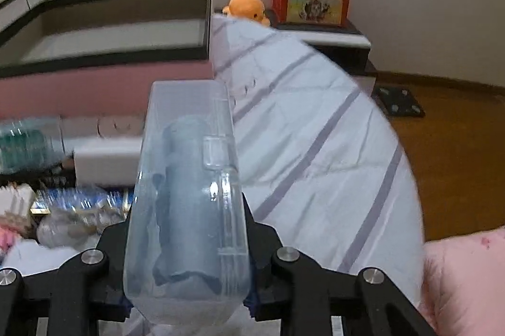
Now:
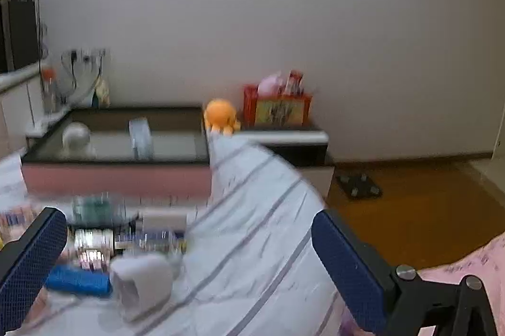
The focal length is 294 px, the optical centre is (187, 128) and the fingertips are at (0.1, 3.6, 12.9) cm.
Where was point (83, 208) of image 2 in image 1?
[0, 142]
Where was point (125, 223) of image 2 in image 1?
[61, 166]
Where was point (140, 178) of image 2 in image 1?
[105, 84]
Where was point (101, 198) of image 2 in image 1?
[19, 126]
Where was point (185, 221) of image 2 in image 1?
[138, 163]
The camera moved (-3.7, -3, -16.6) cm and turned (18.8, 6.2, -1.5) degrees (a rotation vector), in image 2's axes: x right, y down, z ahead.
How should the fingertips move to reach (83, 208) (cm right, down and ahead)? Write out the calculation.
In image 1: (0, 142)
Lens distortion: too large to triangulate
Depth by eye ≈ 32.7 cm
Right of the camera ≈ -12.4 cm
Down from the camera ≈ 9.6 cm
Offset = (right, down, depth) - fingertips = (-12.4, 9.6, 32.7) - (0.1, 3.6, 12.9) = (-12.5, 6.0, 19.8) cm
If I closed now, would that point be between the fingertips? no
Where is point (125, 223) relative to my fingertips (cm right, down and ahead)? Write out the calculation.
In image 1: (61, 166)
Lens distortion: small
Corrected for the turn = (61, 166) rotated by (-18.8, -6.2, 1.5) degrees = (2, 274)
Disparity in x = 2 - 125 = -123 px
Pixels from centre = 2 - 187 = -185 px
Depth = (focal length * move right - pixels from centre * move ahead) / disparity = (294 * (-3.7) - (-185) * (-16.6)) / (-123) = (-1087.8 - 3071) / (-123) = -4158.8 / (-123) = 33.8 cm
Right of the camera ≈ -7.4 cm
Down from the camera ≈ 11.6 cm
Offset = (right, down, depth) - fingertips = (-7.4, 11.6, 33.8) - (0.1, 3.6, 12.9) = (-7.5, 8.0, 20.9) cm
If I closed now, would that point be between the fingertips? no
